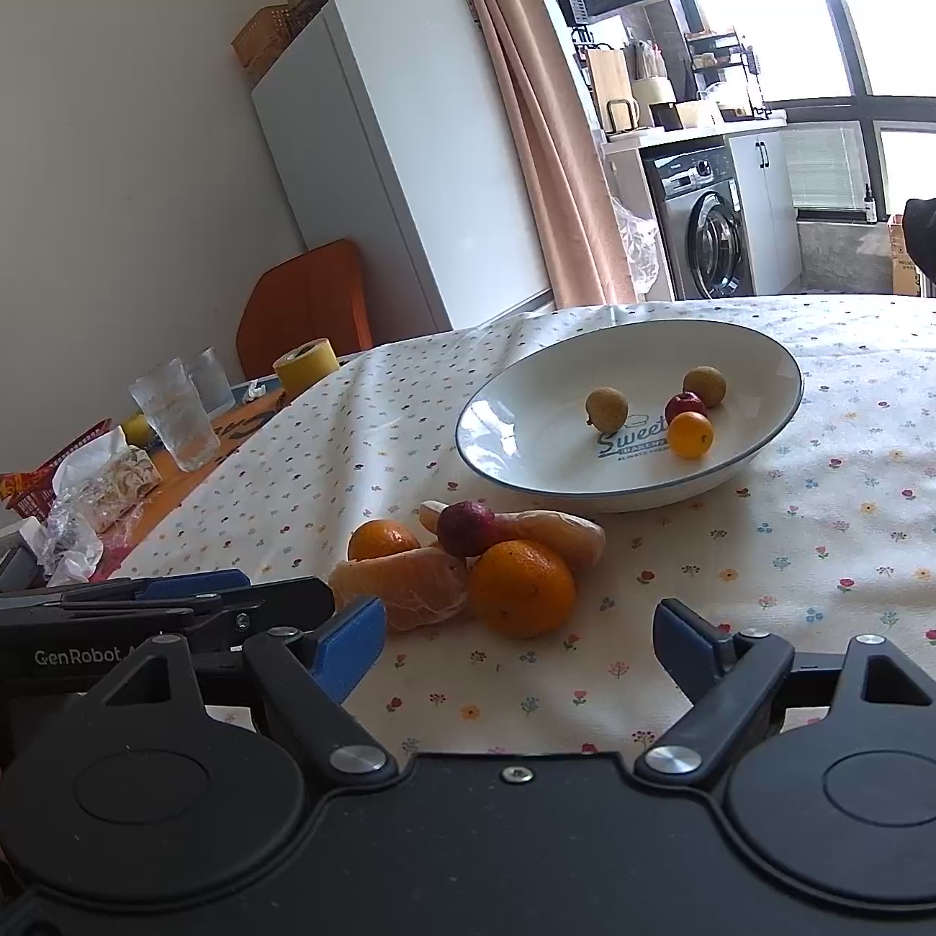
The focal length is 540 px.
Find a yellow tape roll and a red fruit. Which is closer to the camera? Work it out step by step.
Yellow tape roll: pixel (311, 362), depth ≈ 62.1 cm
Red fruit: pixel (466, 524), depth ≈ 22.2 cm
Depths: 22.2 < 62.1
Closer to the camera: red fruit
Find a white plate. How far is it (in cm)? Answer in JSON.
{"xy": [523, 433], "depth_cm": 34.9}
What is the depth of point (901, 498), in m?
0.215
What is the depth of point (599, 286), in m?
1.296
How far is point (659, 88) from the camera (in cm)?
169.3
